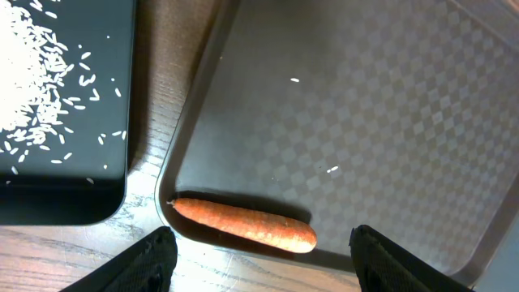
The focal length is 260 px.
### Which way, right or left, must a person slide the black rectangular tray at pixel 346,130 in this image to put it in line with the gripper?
Left

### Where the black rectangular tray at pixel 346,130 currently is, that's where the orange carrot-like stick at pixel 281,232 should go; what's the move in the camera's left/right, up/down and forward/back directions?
Right 62 millimeters; up 88 millimeters; forward 20 millimeters

